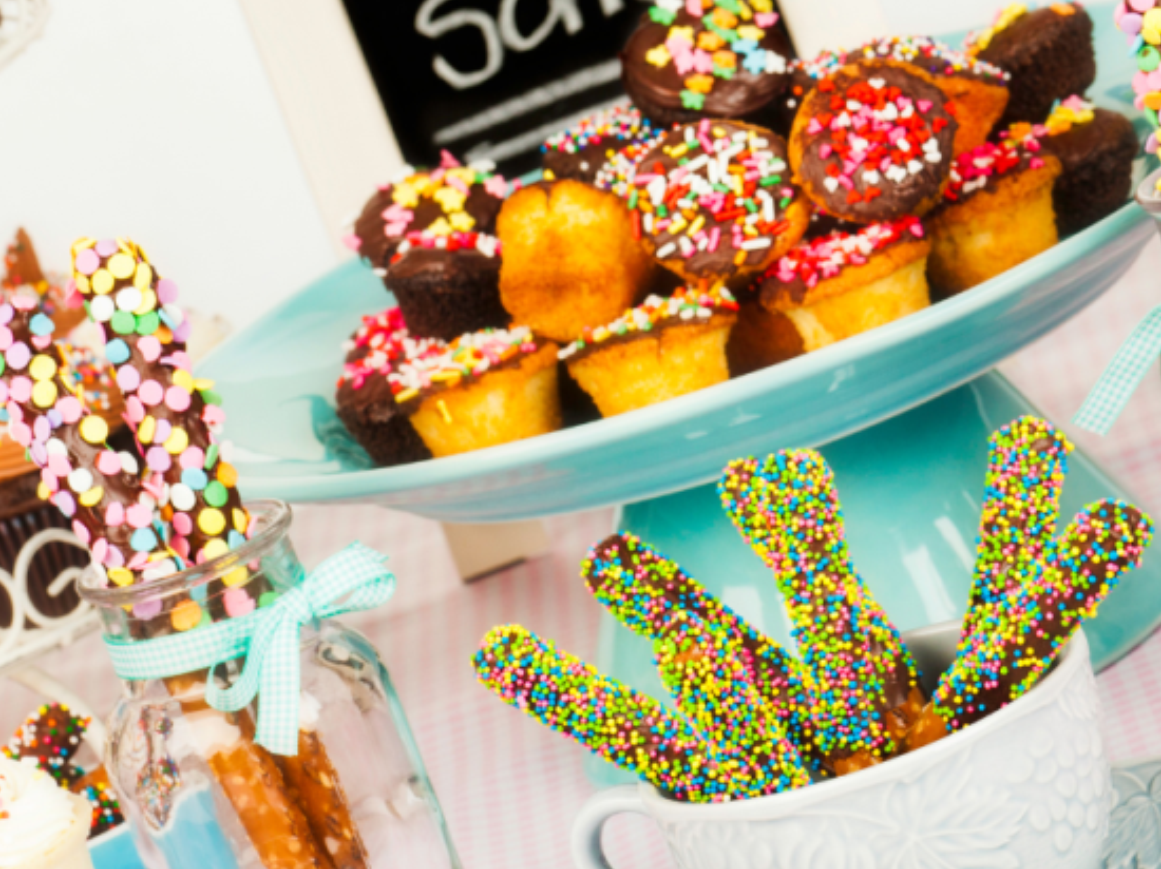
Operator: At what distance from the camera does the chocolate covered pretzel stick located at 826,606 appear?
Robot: 69.4cm.
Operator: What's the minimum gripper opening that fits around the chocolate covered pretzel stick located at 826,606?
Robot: 1.9cm.
